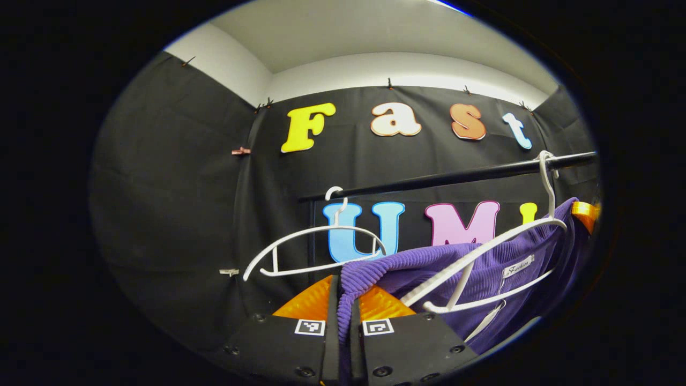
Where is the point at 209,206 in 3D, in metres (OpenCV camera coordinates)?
(-0.673, 0.057, 0.668)

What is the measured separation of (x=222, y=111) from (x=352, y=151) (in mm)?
837

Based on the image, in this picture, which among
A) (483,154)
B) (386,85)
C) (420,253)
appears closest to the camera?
(420,253)

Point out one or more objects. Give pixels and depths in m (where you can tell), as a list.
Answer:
- black rail (455, 176): 0.192 m
- purple ribbed garment (482, 274)

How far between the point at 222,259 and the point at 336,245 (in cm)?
62.7

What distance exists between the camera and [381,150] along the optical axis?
715 mm

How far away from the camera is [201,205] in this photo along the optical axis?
2.044 feet

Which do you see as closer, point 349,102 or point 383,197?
point 383,197

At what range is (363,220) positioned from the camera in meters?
0.681

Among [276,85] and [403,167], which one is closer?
[403,167]

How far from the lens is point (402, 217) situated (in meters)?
0.639

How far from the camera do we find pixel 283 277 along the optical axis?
72.6 cm

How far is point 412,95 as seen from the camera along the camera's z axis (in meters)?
0.735

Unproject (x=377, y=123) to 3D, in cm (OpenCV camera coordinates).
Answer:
(16.5, -39.9, 74.6)

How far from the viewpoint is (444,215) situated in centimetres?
58.4

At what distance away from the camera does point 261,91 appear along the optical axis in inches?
55.71

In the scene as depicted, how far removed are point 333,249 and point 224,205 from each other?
2.077 feet

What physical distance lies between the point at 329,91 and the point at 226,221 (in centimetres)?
105.2
